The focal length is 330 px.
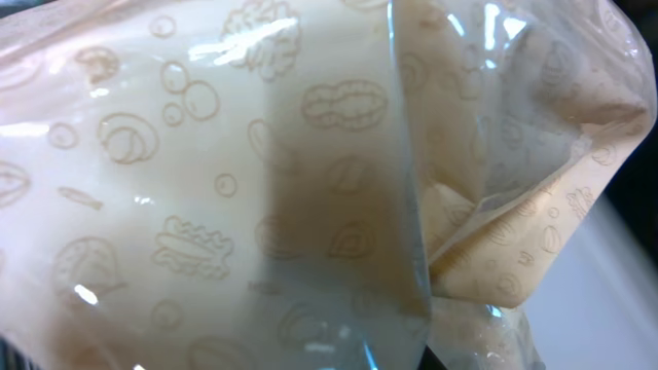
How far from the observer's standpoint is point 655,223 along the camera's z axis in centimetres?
37.8

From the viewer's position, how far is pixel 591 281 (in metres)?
0.369
